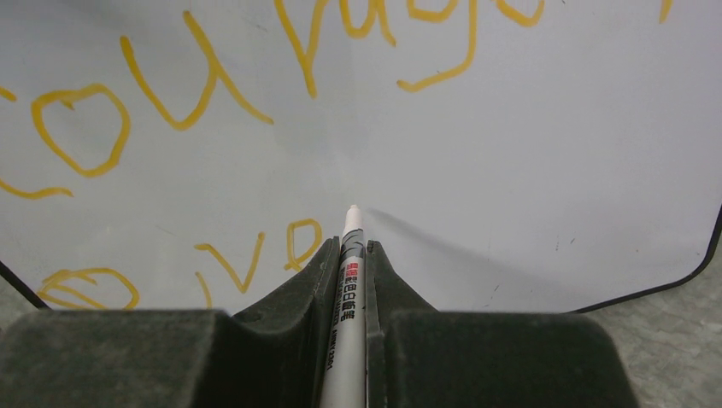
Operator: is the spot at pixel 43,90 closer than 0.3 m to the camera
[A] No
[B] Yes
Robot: [B]
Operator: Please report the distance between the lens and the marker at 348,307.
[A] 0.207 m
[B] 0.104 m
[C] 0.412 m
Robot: [B]
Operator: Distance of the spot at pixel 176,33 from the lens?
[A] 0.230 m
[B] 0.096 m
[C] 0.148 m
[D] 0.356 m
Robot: [C]
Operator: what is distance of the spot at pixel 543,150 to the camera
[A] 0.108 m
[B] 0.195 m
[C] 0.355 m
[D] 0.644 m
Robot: [B]
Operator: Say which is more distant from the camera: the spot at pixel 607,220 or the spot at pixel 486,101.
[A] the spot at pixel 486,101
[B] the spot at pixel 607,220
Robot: [B]
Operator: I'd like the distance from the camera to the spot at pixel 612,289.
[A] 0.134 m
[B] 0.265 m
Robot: [B]
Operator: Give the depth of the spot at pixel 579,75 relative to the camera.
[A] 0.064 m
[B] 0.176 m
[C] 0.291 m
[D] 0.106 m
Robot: [B]
